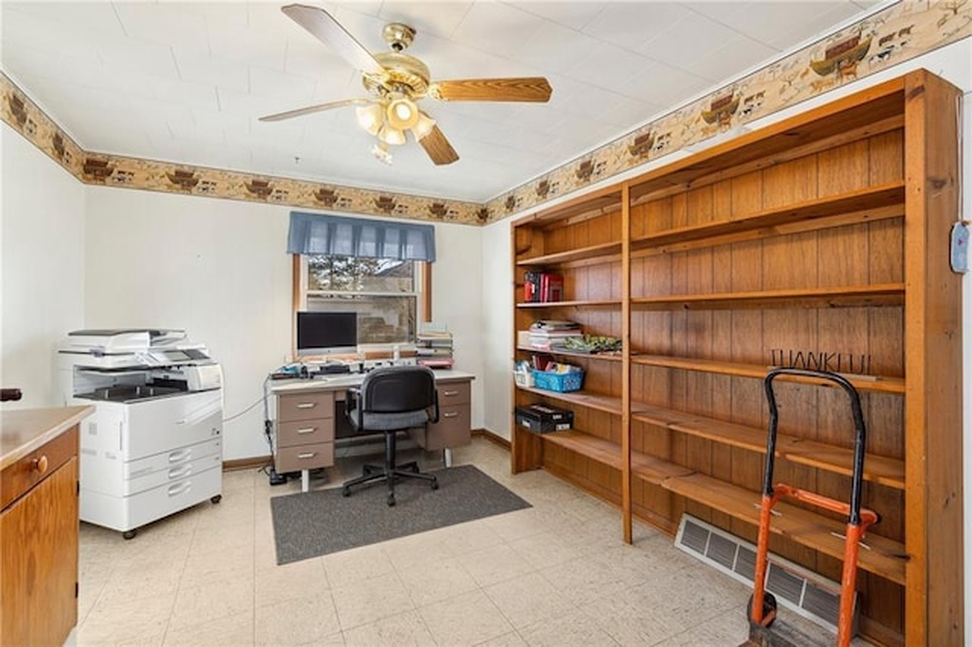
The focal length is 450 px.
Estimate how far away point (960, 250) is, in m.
1.55
